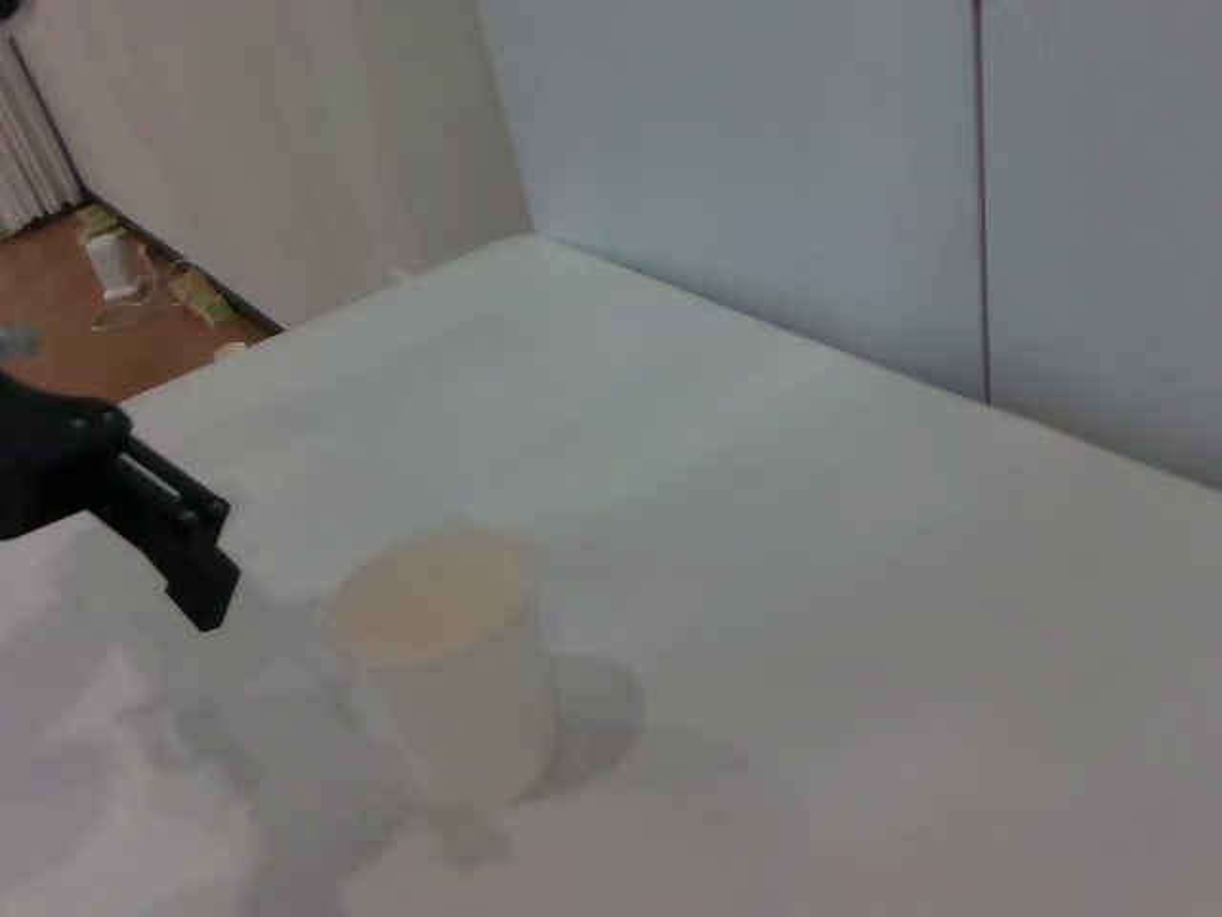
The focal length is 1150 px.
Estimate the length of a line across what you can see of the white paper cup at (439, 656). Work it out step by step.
Real size ~ 9.4 cm
Endpoints: (418, 535), (467, 808)
Size in pixels = sqrt((467 - 418)**2 + (808 - 535)**2) = 277 px
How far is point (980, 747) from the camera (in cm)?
38.1
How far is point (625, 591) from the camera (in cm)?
48.0
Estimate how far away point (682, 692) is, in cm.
42.6
